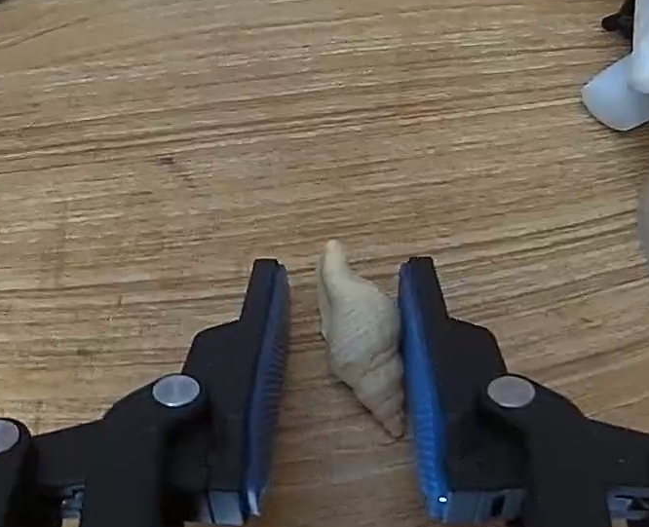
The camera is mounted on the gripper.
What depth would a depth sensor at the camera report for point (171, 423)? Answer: Around 7.7 cm.
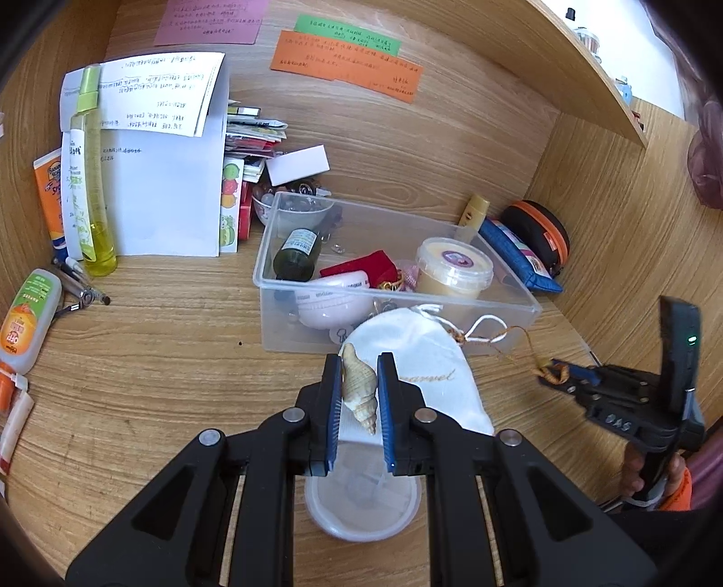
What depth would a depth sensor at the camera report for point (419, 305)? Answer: Around 19.2 cm.
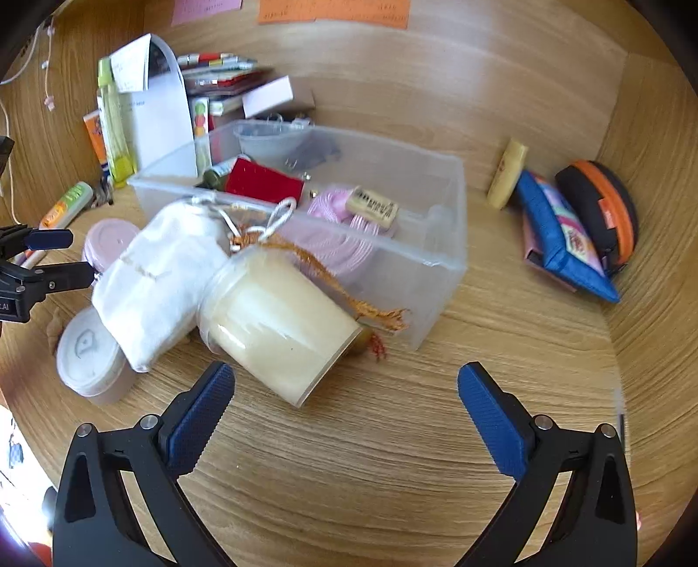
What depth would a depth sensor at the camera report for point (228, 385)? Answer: Around 9.9 cm.
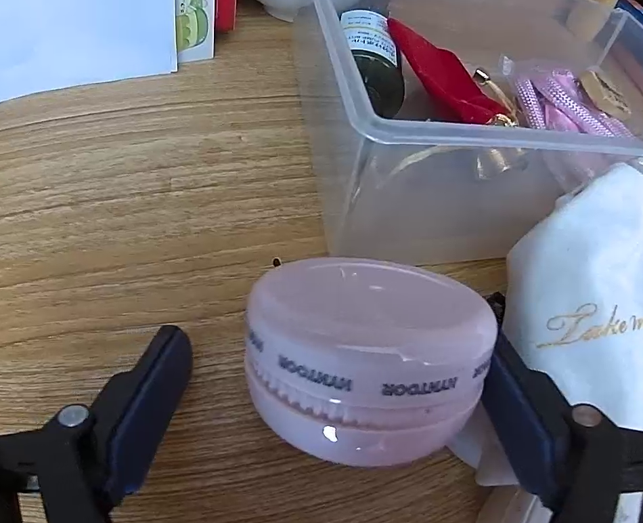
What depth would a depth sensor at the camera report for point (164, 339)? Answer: Around 10.7 cm.
